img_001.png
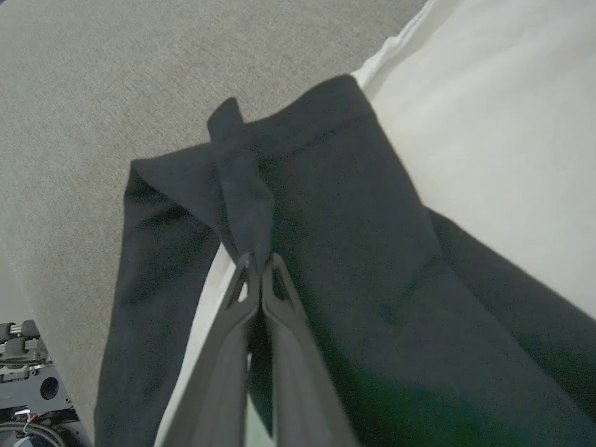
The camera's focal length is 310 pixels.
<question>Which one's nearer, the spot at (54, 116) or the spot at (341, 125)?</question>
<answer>spot at (341, 125)</answer>
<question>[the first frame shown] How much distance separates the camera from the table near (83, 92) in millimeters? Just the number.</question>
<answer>191</answer>
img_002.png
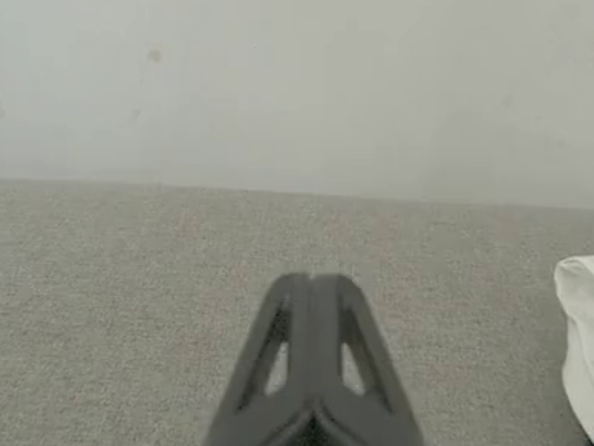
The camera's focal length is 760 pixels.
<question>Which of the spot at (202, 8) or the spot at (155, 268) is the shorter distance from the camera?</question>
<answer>spot at (155, 268)</answer>
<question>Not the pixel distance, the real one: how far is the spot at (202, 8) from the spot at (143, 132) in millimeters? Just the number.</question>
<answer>112</answer>
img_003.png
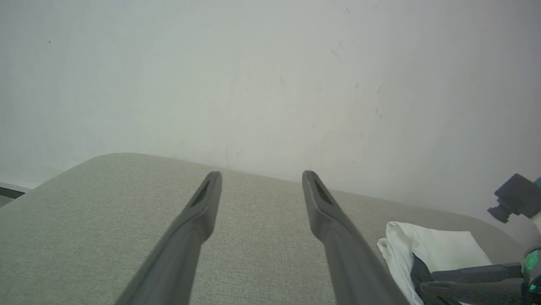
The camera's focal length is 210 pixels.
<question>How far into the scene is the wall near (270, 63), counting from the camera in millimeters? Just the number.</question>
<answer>537</answer>
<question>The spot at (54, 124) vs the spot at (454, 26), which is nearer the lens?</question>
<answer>spot at (454, 26)</answer>
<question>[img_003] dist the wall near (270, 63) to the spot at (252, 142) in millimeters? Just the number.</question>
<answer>227</answer>
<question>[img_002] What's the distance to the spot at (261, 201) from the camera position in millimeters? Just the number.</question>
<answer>433</answer>
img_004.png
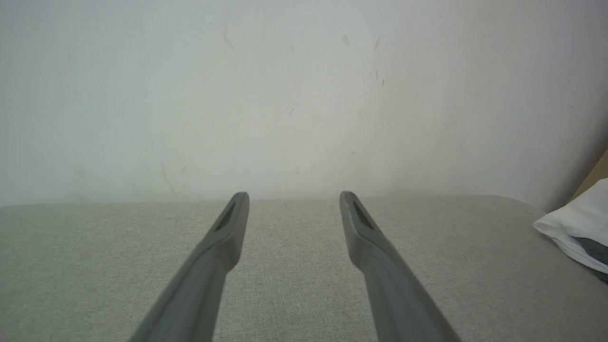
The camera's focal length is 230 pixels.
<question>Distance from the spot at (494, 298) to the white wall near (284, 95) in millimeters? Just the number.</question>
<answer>403</answer>
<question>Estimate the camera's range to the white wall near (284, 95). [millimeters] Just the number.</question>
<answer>430</answer>
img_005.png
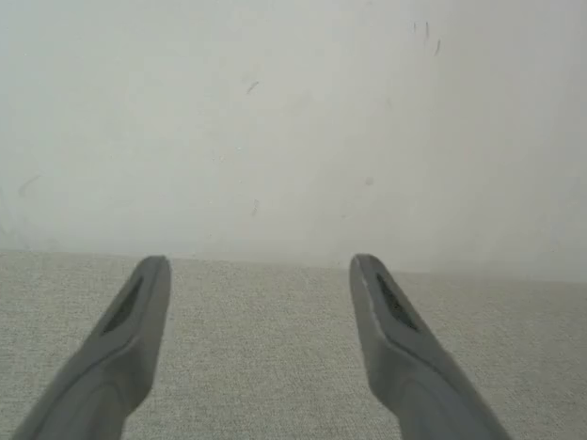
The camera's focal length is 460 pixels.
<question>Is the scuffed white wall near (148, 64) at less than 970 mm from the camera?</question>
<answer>yes</answer>
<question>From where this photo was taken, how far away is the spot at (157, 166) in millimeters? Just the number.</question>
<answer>452</answer>
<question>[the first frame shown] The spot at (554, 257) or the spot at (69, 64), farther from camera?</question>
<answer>spot at (69, 64)</answer>
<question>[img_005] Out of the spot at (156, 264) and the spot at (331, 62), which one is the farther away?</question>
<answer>spot at (331, 62)</answer>
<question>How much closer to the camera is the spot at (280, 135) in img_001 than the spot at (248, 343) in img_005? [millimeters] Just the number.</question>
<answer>112</answer>
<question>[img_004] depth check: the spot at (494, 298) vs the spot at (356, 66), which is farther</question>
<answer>spot at (356, 66)</answer>
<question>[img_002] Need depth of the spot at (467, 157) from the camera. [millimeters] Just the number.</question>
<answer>580</answer>
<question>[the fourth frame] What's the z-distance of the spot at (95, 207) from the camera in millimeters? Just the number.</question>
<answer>311</answer>
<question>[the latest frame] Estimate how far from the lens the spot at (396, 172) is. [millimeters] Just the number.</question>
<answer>529</answer>
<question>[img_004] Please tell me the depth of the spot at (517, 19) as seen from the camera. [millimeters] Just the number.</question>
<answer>478</answer>
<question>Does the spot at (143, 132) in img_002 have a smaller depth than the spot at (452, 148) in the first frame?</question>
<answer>no</answer>
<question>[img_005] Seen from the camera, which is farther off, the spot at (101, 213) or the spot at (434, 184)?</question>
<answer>spot at (434, 184)</answer>
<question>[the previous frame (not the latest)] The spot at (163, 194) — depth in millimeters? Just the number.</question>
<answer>461</answer>
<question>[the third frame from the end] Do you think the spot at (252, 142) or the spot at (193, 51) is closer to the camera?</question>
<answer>spot at (193, 51)</answer>
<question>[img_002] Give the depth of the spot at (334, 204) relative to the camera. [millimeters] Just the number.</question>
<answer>438</answer>
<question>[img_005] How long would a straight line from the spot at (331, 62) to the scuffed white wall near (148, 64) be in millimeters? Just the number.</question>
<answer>172</answer>
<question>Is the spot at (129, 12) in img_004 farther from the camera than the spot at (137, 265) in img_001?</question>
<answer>yes</answer>
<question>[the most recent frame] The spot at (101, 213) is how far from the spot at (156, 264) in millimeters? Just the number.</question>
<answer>402</answer>
